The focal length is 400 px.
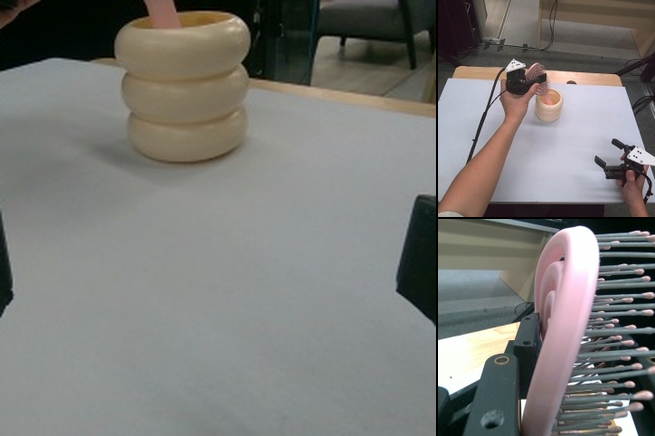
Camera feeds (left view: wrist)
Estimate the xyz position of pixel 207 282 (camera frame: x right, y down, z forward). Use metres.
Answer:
(-0.006, 0.033, 0.205)

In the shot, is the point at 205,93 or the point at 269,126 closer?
the point at 205,93

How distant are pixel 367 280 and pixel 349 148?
15.9 centimetres

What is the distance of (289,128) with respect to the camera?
0.375 m

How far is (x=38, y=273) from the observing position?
21.0 cm

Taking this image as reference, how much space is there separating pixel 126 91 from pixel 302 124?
169 millimetres

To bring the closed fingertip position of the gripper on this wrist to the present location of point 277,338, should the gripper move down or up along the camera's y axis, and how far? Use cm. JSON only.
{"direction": "down", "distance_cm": 4.6}

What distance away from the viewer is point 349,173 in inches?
11.76

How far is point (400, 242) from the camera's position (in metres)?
0.231

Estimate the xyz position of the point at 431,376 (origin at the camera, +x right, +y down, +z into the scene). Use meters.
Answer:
(0.081, 0.061, 0.161)

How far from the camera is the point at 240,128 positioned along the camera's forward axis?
1.052ft

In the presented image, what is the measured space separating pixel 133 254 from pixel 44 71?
1.645 ft

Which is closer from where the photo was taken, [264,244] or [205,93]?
[264,244]

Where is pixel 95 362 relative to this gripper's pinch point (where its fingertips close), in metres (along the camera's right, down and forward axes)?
(-0.049, 0.055, 0.052)

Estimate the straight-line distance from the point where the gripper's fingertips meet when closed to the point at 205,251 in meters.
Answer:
0.113

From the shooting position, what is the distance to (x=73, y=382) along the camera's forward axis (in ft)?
0.512

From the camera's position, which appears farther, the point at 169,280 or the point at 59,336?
the point at 169,280

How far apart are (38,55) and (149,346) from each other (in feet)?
2.796

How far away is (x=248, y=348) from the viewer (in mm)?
171

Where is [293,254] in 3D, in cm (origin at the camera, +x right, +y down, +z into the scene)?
(4.0, 2.0, 22.2)

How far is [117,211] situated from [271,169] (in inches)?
4.76

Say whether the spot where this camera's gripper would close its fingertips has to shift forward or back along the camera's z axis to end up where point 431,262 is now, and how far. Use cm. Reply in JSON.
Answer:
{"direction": "back", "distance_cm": 2.6}

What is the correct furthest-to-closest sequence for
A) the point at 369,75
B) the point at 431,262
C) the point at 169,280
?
the point at 369,75 → the point at 169,280 → the point at 431,262

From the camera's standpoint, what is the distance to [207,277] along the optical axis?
20.8 centimetres

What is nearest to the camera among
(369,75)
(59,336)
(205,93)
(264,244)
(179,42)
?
(59,336)

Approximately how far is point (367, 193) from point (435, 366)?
0.133 m

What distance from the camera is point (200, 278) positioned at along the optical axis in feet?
0.677
